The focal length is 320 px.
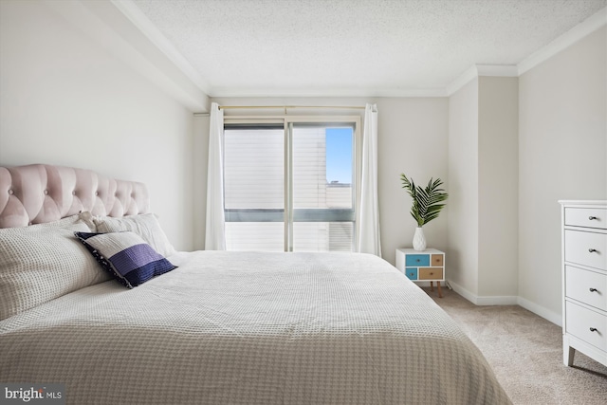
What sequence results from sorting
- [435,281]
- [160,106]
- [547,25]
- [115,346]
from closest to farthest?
[115,346] < [547,25] < [160,106] < [435,281]

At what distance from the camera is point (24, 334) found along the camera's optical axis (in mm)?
1037

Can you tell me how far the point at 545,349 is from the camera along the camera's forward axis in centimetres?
237

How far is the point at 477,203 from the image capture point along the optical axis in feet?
11.1

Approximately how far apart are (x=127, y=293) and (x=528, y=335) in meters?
2.97

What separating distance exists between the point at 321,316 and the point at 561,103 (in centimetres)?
297

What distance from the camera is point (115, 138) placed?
2467 millimetres

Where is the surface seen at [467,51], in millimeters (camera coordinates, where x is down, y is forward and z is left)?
(-1430, 3033, -1552)

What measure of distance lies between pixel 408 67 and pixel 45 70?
3083 millimetres

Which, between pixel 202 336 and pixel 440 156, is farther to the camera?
pixel 440 156

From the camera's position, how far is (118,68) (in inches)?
98.0

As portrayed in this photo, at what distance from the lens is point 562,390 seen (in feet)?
6.13

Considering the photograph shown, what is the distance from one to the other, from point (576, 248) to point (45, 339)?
276cm

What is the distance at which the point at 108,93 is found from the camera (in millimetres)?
2381

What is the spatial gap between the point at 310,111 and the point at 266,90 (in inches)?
23.8

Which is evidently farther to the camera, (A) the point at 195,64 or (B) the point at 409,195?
(B) the point at 409,195

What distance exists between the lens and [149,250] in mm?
1829

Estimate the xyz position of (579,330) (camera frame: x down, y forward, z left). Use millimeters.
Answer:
(810, 2023, -1749)

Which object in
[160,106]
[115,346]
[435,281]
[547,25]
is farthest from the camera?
[435,281]

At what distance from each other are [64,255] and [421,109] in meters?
3.95

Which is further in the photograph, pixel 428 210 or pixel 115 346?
pixel 428 210

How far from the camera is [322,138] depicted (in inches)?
163

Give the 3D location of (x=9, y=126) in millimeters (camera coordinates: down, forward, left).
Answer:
(-384, 1618, 1485)
